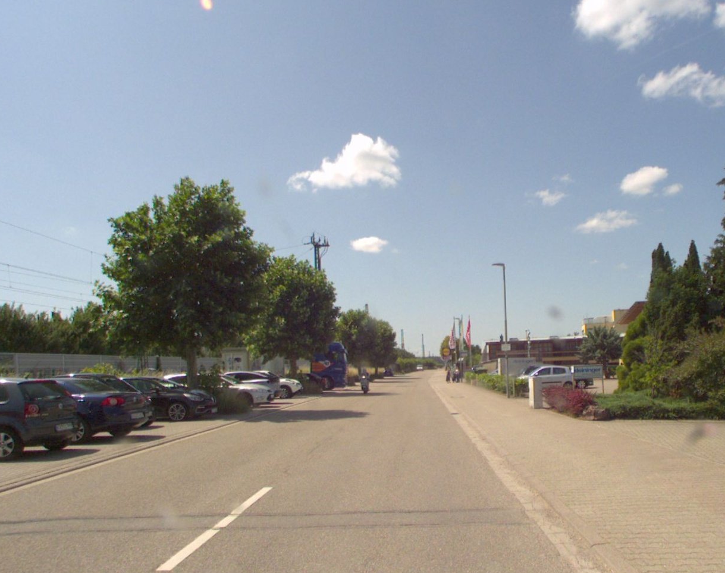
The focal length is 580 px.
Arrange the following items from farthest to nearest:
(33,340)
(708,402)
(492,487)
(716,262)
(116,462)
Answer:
1. (33,340)
2. (716,262)
3. (708,402)
4. (116,462)
5. (492,487)

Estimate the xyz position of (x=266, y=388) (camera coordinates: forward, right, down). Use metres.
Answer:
(24.36, -3.89, 4.28)

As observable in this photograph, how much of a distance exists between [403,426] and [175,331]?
10.8 meters

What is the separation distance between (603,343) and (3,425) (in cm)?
4383

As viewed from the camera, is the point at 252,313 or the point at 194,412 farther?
the point at 252,313

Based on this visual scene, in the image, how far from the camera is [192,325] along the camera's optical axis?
20.3m

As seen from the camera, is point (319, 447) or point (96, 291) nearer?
point (319, 447)

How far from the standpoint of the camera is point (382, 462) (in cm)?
913

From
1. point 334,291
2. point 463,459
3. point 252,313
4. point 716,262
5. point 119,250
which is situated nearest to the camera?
point 463,459

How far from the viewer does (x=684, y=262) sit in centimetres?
1849

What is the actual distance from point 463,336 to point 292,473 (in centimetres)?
6640

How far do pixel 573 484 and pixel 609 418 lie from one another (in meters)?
9.10

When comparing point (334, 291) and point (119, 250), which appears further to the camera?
point (334, 291)

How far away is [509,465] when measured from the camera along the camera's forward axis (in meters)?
8.30

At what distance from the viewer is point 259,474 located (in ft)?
27.7

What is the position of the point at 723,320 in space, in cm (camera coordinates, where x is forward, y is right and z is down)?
(1449, 972, 87)

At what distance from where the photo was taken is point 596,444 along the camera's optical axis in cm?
996

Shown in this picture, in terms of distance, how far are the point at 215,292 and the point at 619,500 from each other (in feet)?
58.9

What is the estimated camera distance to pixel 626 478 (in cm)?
687

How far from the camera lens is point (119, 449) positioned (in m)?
11.7

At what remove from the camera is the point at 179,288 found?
67.6ft

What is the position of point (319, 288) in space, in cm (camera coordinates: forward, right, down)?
(3723, -256, 29)

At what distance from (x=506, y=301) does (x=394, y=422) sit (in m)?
13.1
